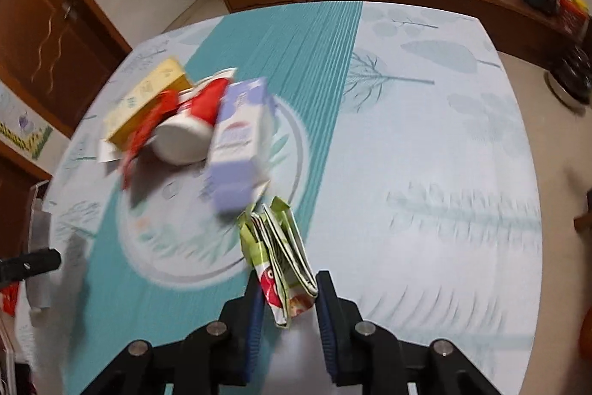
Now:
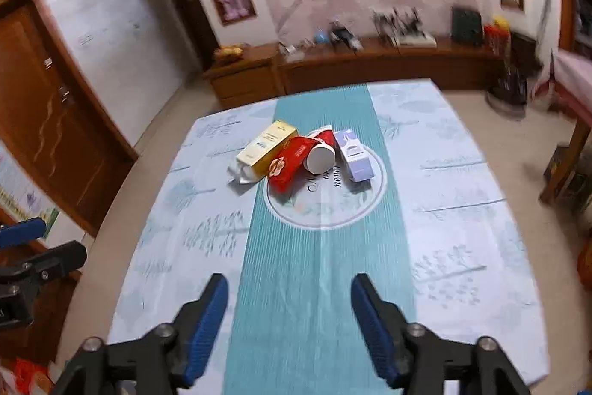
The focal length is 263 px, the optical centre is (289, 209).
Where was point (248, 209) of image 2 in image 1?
[104, 203]
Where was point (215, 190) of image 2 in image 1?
[96, 159]
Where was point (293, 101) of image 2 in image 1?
[241, 20]
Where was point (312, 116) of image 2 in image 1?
[248, 44]
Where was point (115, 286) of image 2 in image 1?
hidden
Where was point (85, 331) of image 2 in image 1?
hidden
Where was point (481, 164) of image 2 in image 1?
[531, 232]
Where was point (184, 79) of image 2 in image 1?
out of view
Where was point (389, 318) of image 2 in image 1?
on the gripper
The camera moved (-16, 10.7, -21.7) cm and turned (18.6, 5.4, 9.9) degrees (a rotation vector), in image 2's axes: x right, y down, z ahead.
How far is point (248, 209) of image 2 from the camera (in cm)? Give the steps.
In image 1: (104, 203)
Lens distortion: too large to triangulate
Depth ≈ 42.6 cm
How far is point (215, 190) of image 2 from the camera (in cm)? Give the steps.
In image 1: (96, 159)
Lens distortion: too large to triangulate
Depth ≈ 47.8 cm
